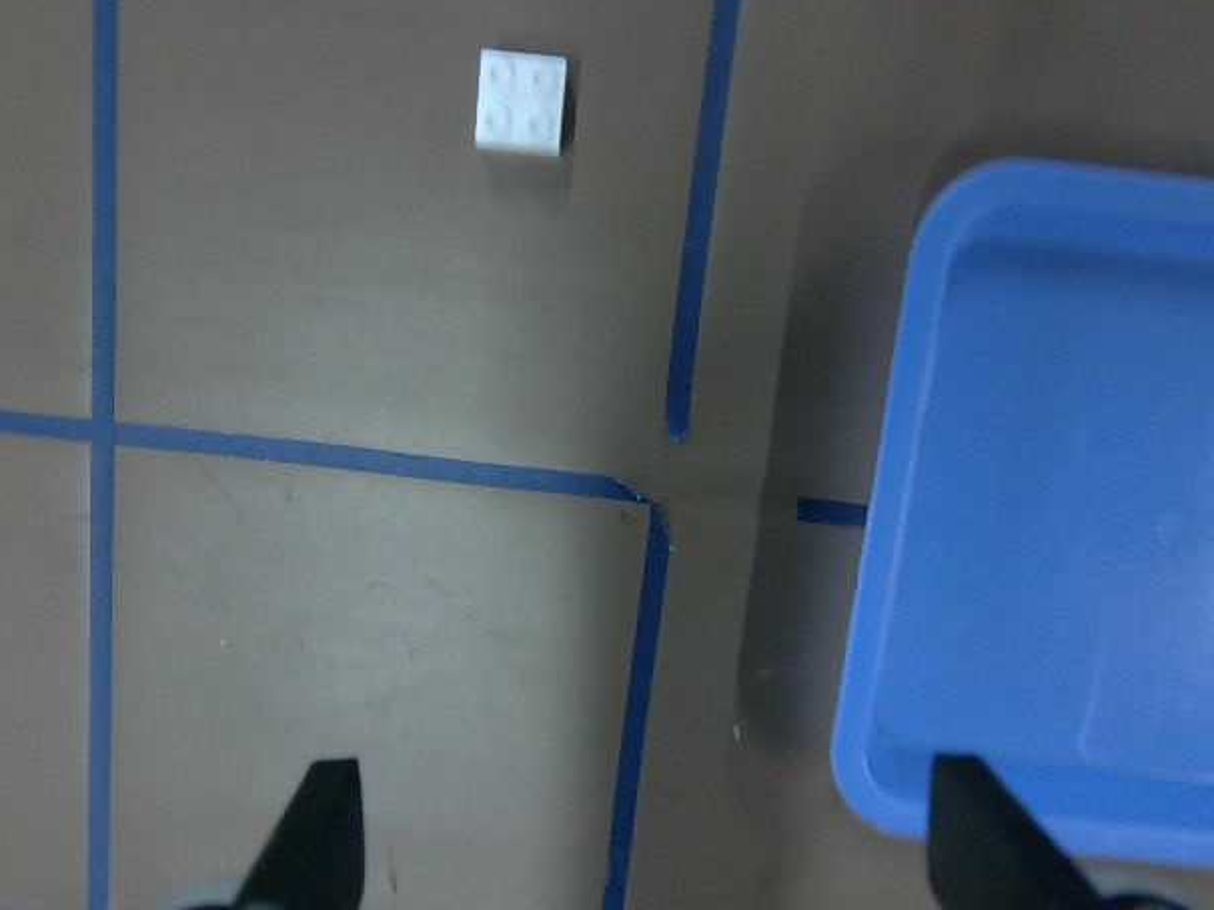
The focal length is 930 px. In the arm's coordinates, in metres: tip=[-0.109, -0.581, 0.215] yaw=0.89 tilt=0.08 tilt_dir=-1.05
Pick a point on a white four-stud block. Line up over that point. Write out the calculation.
White four-stud block: at (521, 87)
Where the gripper would land: (624, 468)
Gap right in the picture ≈ -0.039 m
Gap up in the picture ≈ 0.152 m
Picture right, in the arm's axes = (cos(yaw), sin(yaw)) = (cos(0.89), sin(0.89)) = (0.629, 0.777)
Picture up, in the arm's axes = (-sin(yaw), cos(yaw)) = (-0.777, 0.629)
Move = gap right · picture right + gap up · picture up = -0.039 · (0.629, 0.777) + 0.152 · (-0.777, 0.629) = (-0.143, 0.065) m
New position = tip + move = (-0.109, -0.581) + (-0.143, 0.065) = (-0.252, -0.516) m
Distance to move = √((-0.143)² + 0.065²) = 0.157 m
Lined up before moving (within 0.02 m)? 0.157 ≥ 0.02, so no
